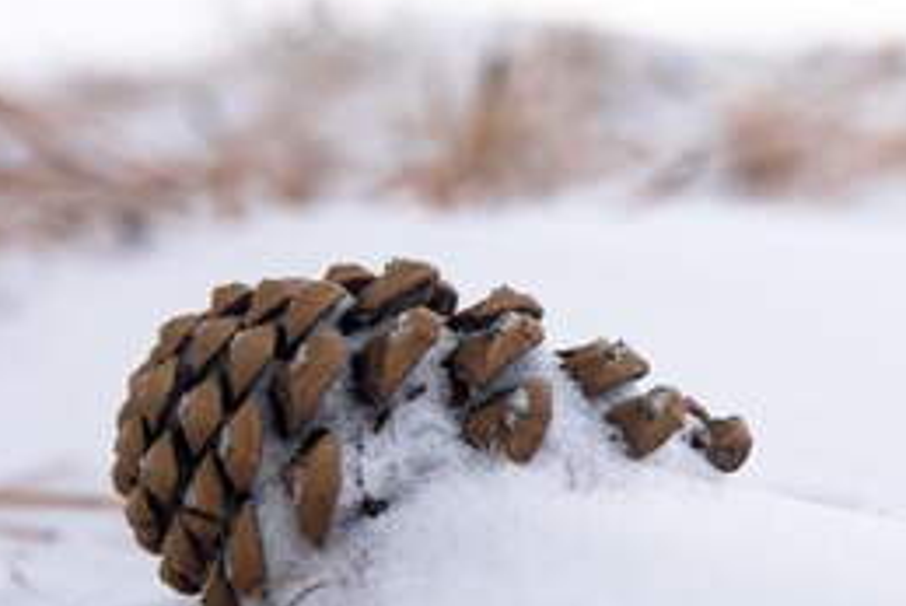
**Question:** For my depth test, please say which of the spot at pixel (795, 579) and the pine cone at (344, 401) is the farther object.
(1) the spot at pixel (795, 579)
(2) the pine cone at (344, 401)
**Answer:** 2

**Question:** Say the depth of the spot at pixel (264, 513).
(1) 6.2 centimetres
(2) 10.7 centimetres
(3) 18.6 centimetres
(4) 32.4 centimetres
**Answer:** 3

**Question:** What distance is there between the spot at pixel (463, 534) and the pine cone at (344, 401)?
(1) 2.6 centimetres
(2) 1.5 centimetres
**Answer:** 1

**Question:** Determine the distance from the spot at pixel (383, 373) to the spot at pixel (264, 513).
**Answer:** 2.2 centimetres

